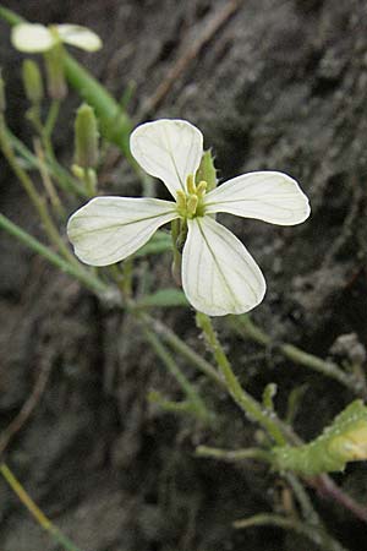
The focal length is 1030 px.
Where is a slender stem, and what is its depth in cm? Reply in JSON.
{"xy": [236, 386], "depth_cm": 13.7}
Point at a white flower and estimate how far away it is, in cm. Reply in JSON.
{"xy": [207, 239], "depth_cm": 12.2}
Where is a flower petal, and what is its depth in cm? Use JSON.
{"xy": [116, 227], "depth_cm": 12.2}
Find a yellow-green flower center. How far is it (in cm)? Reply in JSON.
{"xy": [191, 198], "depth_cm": 12.4}
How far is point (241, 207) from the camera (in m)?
0.123
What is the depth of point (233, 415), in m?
0.175
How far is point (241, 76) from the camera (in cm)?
19.6
